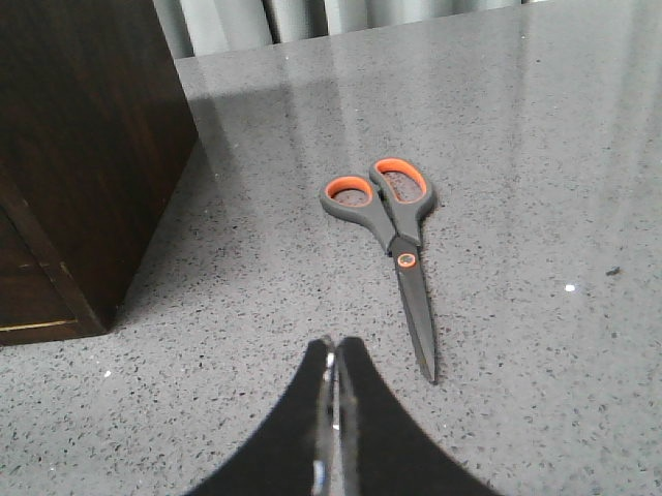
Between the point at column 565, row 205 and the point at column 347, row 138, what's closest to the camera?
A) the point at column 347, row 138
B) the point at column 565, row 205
B)
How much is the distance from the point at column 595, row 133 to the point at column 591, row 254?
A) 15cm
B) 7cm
A)
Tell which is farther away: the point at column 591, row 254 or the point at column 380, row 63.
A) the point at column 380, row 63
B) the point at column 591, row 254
A)
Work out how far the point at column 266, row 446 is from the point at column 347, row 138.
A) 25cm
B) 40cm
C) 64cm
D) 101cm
B)
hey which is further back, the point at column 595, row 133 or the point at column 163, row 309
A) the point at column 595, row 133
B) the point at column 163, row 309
A)
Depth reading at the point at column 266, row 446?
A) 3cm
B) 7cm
B)
